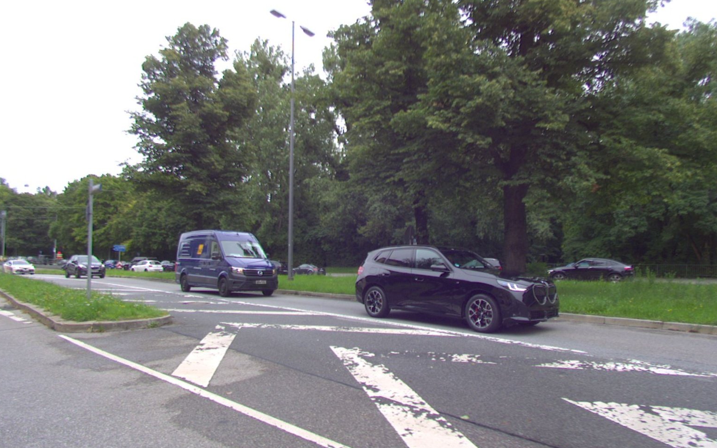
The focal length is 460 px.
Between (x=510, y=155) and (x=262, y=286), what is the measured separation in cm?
1042

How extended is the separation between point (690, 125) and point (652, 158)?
2.05m

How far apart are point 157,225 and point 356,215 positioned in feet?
137

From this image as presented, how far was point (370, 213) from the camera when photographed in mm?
48749

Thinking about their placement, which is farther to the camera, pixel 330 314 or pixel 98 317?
pixel 330 314

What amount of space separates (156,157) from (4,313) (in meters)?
18.5

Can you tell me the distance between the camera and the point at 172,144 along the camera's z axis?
27.9 meters

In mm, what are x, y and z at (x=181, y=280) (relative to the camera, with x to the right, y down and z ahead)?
(-7429, 2339, 19611)

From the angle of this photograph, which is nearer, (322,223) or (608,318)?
(608,318)

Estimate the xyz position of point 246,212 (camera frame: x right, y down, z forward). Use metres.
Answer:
(-7.14, -0.69, 29.81)

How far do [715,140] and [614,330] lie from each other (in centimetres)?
771

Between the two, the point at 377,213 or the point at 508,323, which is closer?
the point at 508,323

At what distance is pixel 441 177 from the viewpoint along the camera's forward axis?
1716 centimetres

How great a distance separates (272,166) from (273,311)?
45.0 m

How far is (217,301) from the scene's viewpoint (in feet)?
48.9

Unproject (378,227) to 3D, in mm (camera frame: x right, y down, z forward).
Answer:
(2201, 432, 50592)

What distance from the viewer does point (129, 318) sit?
8842 millimetres

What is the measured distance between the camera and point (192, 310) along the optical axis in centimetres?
1211

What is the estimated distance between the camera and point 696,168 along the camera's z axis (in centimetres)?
1275

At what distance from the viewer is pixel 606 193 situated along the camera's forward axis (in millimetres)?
16814

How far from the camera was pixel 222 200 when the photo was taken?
1126 inches

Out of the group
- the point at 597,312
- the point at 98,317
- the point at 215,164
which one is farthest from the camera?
the point at 215,164

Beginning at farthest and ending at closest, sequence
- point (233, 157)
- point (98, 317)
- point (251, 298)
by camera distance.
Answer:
point (233, 157) → point (251, 298) → point (98, 317)
